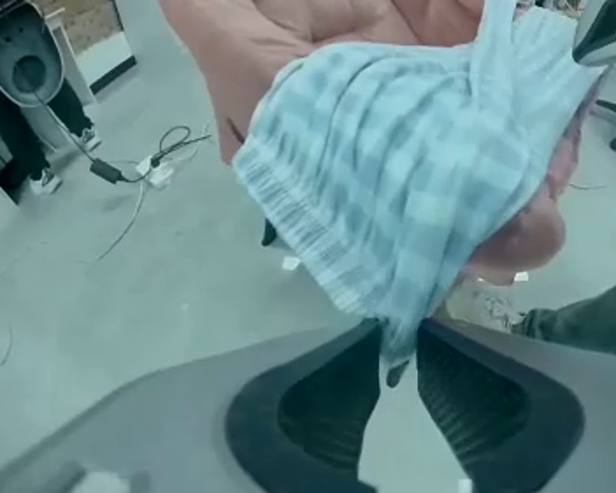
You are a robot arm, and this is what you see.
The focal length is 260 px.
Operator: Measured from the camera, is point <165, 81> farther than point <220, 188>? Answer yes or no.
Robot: yes
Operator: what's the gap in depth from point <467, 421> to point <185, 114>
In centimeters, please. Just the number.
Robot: 122.3
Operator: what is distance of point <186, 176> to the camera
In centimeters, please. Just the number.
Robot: 102.6
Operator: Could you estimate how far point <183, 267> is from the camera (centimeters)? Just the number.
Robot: 81.4
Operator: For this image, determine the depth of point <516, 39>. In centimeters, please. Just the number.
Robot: 23.9
